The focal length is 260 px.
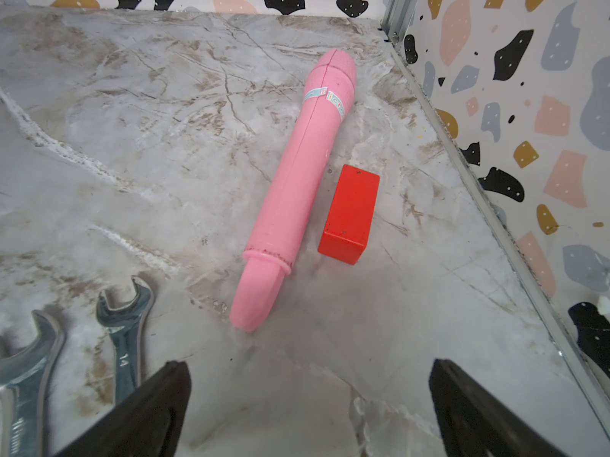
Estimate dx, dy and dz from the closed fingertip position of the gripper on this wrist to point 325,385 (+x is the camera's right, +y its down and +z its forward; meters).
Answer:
(0.009, 0.033, 0.051)

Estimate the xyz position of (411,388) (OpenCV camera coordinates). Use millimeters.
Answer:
(63, 88, 149)

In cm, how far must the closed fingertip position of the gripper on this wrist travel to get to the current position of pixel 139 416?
5.4

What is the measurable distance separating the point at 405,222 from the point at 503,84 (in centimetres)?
19.0

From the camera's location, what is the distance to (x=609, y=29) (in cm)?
17.9

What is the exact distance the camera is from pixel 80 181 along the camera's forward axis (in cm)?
19.2

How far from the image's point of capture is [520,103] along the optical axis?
0.244 metres

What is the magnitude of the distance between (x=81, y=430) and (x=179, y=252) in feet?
0.307

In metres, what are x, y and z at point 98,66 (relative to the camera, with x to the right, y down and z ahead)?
(-0.200, -0.147, 0.253)

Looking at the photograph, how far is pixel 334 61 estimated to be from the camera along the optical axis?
0.218m

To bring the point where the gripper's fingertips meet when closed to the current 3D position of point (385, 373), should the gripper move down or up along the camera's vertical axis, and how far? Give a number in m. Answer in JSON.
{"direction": "down", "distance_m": 0.031}

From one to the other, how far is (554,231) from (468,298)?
13.0 cm

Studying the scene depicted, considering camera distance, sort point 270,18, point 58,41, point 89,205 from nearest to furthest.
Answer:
point 89,205, point 58,41, point 270,18

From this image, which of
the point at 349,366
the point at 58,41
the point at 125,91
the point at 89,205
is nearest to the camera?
the point at 349,366

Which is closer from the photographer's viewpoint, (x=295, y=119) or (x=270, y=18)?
(x=295, y=119)

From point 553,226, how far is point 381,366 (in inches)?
8.32

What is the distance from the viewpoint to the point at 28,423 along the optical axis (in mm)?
127

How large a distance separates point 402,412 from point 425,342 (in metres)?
0.041

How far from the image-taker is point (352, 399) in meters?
0.144

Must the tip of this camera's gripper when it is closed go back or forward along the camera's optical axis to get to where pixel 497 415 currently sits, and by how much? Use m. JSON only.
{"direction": "back", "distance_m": 0.029}

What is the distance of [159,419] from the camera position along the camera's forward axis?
0.263 feet

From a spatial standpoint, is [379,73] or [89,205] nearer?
[89,205]

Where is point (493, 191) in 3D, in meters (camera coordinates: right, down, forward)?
(0.212, -0.039, 0.281)

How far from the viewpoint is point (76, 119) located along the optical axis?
21.9 cm

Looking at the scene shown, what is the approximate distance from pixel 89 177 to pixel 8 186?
49 mm

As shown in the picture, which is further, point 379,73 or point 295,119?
point 379,73

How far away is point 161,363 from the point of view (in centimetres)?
14.4
